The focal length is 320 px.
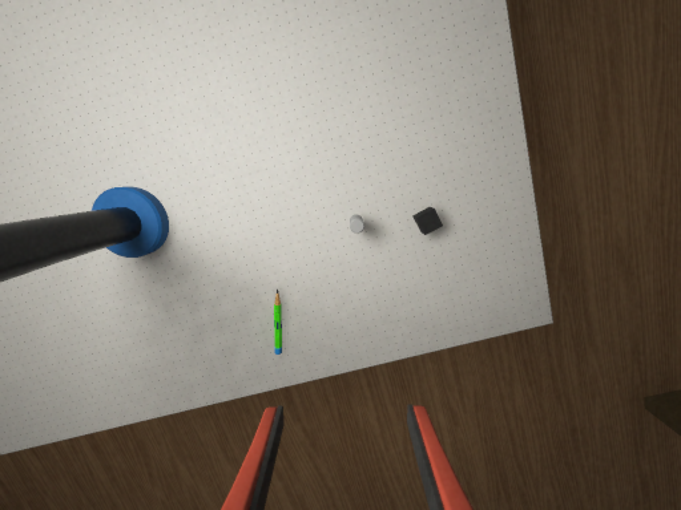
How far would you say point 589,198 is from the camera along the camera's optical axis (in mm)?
1150

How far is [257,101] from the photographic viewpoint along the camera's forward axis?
37.9 cm

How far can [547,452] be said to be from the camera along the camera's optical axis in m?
1.41

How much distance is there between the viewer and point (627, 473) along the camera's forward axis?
1426 mm

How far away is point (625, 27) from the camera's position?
1.02 meters

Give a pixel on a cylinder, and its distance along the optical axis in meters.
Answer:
[357, 223], 0.364 meters

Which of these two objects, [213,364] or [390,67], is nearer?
[390,67]

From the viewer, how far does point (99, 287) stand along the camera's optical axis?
440mm

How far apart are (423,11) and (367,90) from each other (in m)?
0.10

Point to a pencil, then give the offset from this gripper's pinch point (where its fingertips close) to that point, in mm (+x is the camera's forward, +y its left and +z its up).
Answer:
[277,324], offset (333, 88, -44)

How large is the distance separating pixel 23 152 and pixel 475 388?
1.52 m

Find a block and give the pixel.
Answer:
[427, 221]

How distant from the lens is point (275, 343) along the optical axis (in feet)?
1.45

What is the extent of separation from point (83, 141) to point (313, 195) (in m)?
0.29

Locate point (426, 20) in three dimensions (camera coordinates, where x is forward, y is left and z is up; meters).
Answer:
(0.355, -0.096, 0.263)

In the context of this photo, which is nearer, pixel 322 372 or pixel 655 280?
pixel 322 372

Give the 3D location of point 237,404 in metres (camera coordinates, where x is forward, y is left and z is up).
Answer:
(1.390, 0.451, -0.655)

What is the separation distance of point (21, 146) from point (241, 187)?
27.8cm

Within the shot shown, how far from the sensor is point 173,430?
4.694ft

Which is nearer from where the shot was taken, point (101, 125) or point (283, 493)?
point (101, 125)
